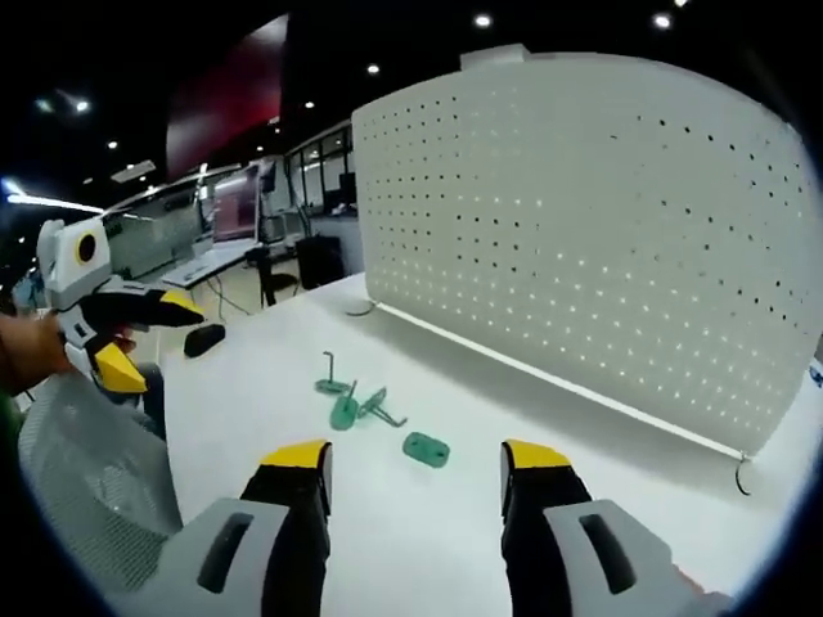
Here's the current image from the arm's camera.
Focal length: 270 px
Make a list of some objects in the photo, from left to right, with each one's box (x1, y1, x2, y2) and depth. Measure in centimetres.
- white desk: [162, 240, 261, 291], 62.4 cm
- black computer mouse: [184, 324, 225, 357], 38.2 cm
- computer monitor: [213, 166, 260, 243], 64.0 cm
- black office chair: [247, 247, 300, 307], 81.6 cm
- computer monitor: [264, 215, 287, 243], 405.8 cm
- computer monitor: [284, 212, 303, 237], 442.6 cm
- green pegboard hook: [315, 351, 350, 395], 30.9 cm
- green pegboard hook: [330, 380, 359, 431], 27.4 cm
- computer monitor: [339, 172, 356, 206], 256.2 cm
- green pegboard hook: [357, 387, 408, 428], 27.4 cm
- green pegboard hook: [402, 432, 450, 468], 22.3 cm

